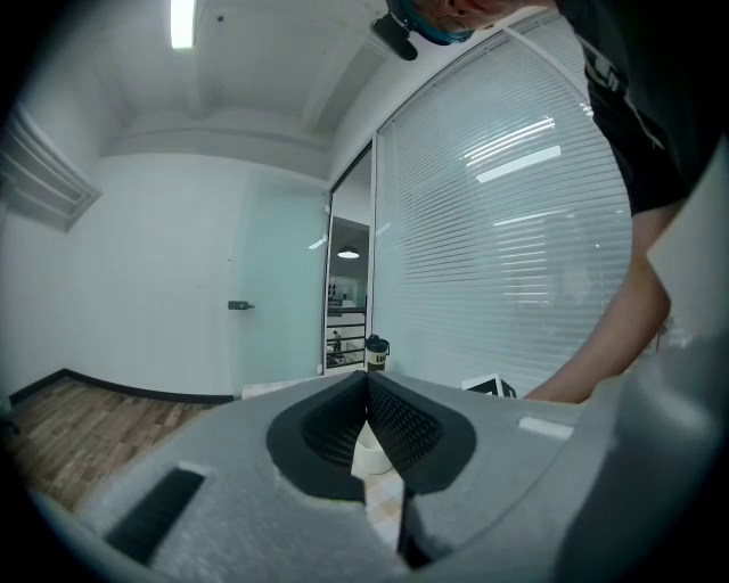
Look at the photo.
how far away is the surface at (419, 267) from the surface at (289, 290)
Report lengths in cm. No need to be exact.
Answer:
Estimated: 130 cm.
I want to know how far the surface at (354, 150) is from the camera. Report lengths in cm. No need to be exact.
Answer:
Looks like 132 cm.
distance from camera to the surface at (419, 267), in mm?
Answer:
Roughly 726 mm from the viewpoint.
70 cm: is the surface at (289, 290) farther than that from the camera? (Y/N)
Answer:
Y
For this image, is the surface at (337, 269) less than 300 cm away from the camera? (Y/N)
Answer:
Y
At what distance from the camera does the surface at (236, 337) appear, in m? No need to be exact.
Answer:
That's 1.32 m.
